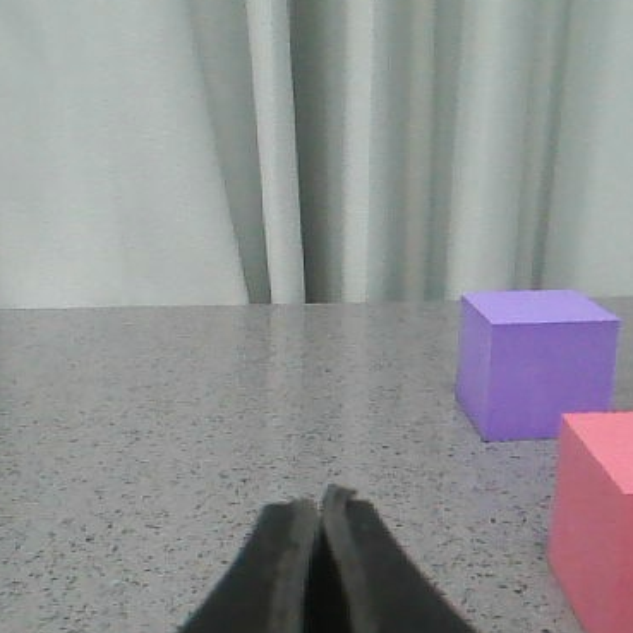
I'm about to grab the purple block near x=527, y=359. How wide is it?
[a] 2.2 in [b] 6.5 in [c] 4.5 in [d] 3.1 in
d
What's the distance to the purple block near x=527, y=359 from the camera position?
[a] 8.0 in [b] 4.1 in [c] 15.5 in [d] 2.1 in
c
